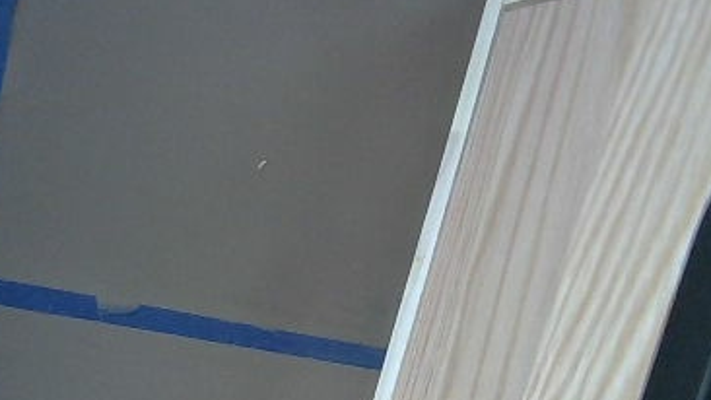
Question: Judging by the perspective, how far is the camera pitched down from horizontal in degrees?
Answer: 70

